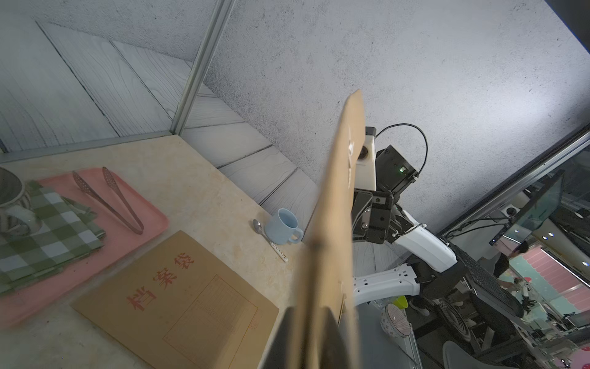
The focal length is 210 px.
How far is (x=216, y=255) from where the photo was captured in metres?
0.560

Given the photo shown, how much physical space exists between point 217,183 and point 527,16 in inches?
38.44

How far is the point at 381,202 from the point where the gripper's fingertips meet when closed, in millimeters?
234

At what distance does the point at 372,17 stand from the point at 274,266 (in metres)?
0.750

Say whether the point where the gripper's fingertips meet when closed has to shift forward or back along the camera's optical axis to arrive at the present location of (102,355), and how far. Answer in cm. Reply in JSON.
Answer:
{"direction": "forward", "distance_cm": 22.5}

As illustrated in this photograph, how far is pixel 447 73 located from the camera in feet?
1.910

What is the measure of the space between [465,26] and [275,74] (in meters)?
0.543

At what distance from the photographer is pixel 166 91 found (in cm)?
68.4

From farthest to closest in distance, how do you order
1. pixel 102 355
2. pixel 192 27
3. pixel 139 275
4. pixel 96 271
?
pixel 192 27
pixel 139 275
pixel 96 271
pixel 102 355

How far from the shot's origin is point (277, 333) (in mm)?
76

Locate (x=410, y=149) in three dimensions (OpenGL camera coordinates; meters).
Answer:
(0.354, 0.140, -0.673)

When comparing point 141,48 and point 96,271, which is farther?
point 141,48

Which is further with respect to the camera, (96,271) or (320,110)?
(320,110)

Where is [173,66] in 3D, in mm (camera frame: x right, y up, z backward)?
(-410, 384, -655)

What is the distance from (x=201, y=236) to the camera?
569 millimetres

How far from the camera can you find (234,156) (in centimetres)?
83.1

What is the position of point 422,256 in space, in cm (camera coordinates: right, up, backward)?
(27.0, -12.7, -46.7)

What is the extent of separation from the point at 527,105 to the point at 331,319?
81.6 centimetres

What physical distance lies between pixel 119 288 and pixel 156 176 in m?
0.321

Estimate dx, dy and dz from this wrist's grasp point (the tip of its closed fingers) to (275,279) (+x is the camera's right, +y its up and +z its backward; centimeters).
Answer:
(-8.2, -19.1, -54.1)

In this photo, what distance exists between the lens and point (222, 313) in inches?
18.59

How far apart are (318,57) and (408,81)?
0.924 ft

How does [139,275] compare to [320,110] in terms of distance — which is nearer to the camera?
[139,275]

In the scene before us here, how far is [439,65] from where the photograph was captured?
0.582 meters

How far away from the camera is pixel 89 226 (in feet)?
1.350

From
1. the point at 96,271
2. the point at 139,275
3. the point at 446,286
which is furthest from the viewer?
the point at 446,286

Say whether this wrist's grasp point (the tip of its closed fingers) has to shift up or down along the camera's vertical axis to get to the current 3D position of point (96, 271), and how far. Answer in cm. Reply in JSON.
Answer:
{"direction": "down", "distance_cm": 7.9}
